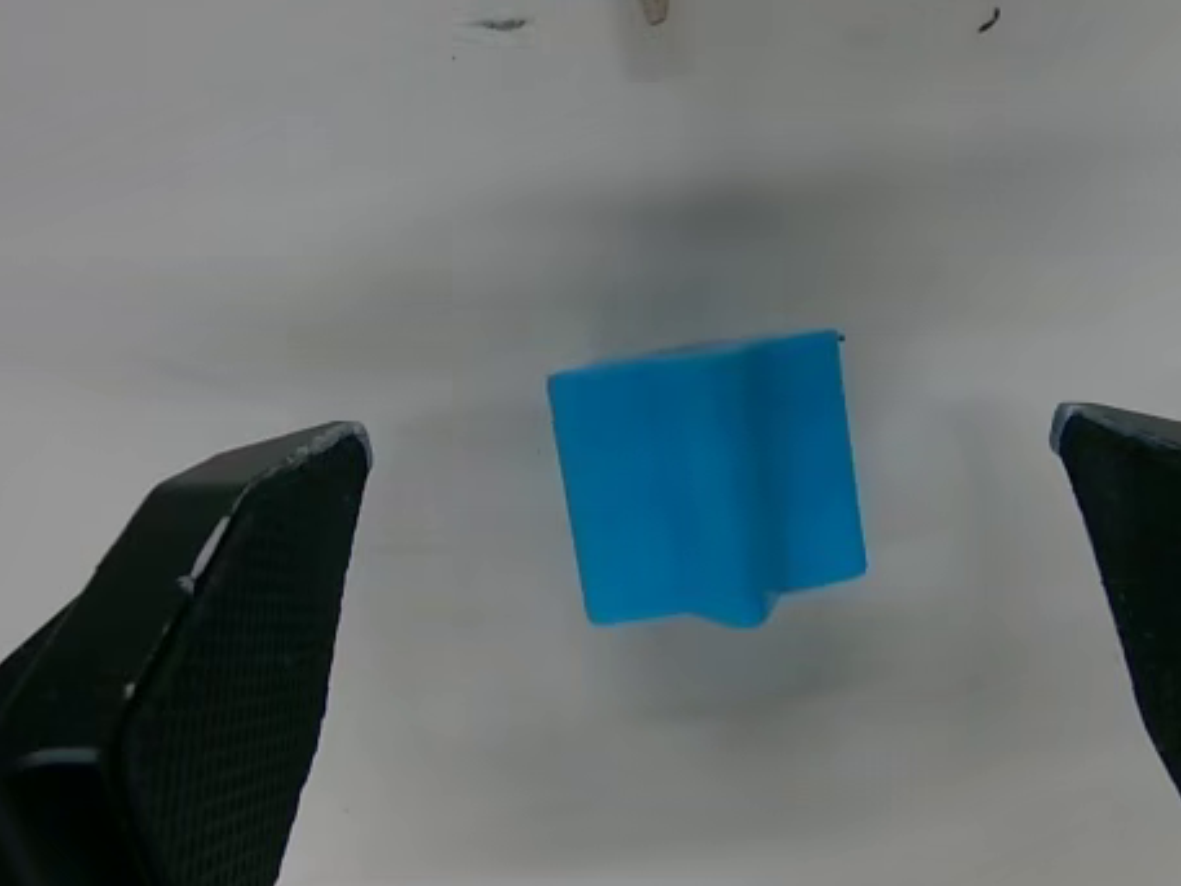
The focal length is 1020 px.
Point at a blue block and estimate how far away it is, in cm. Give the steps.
Location: (706, 455)
Edge pixels: (570, 505), (850, 471)
Apparent span = √((850 - 570)² + (505 - 471)²) = 282 px
Actual span ≈ 3.0 cm
Depth = focal length · actual span / apparent span = 1020 · 3.0 / 282 = 10.9 cm
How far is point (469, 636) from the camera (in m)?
0.123
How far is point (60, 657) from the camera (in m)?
0.060
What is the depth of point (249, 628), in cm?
7.2
